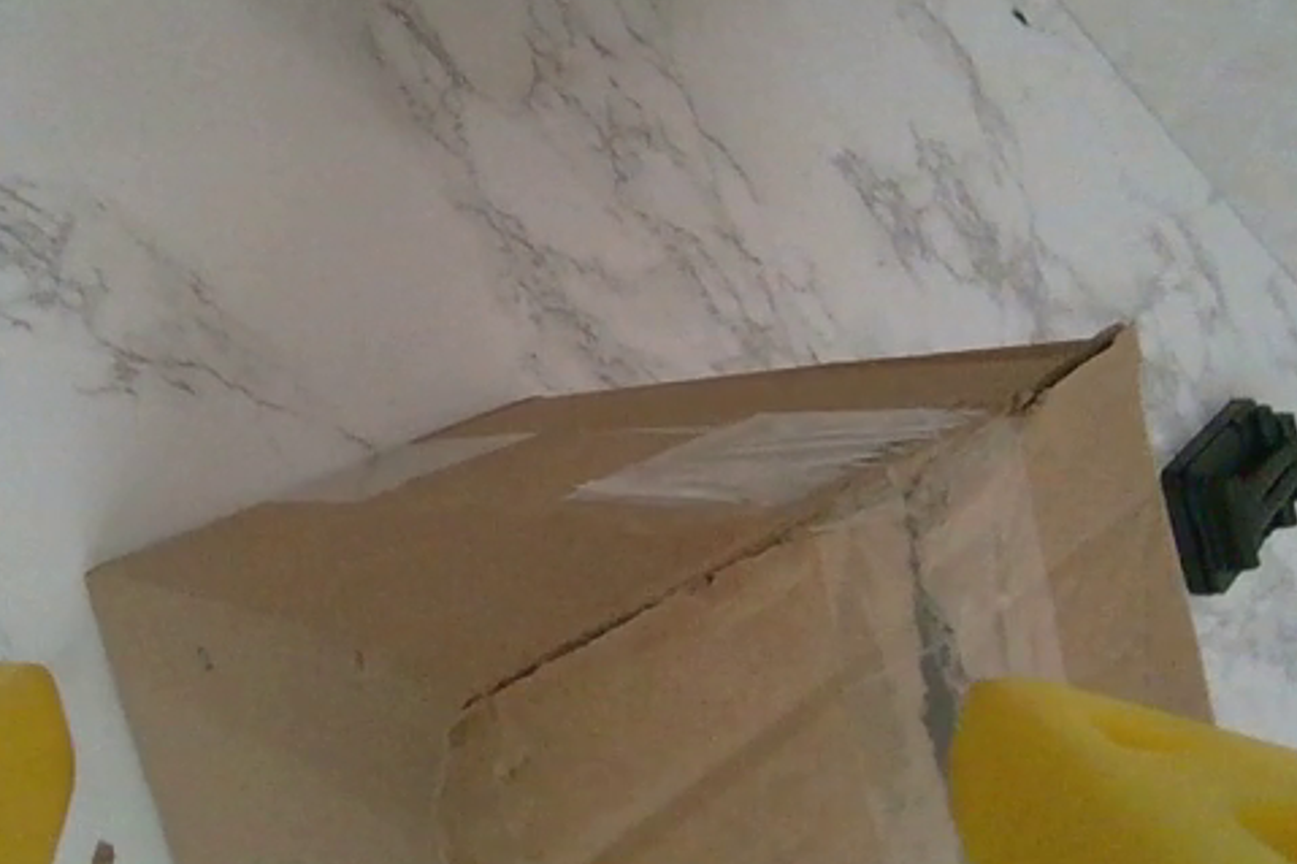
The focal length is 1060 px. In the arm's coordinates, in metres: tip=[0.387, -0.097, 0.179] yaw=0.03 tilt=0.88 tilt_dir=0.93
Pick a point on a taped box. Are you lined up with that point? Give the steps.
Taped box: at (542, 724)
Going straight down, the gripper lands at: (483, 720)
Error right in the picture ≈ 0.006 m
Error up in the picture ≈ 0.000 m
Picture right, in the arm's axes = (cos(yaw), sin(yaw)) = (cos(0.03), sin(0.03)) = (1.000, 0.030)
Picture up, in the arm's axes = (-sin(yaw), cos(yaw)) = (-0.030, 1.000)
Move = error right × picture right + error up × picture up = 0.006 × (1.000, 0.030) + 0.000 × (-0.030, 1.000) = (0.006, 0.000) m
Goal = tip + move = (0.387, -0.097) + (0.006, 0.000) = (0.393, -0.097) m
Distance to move = √(0.006² + 0.000²) = 0.006 m
Lined up (within 0.02 m)? 0.006 < 0.02, so yes
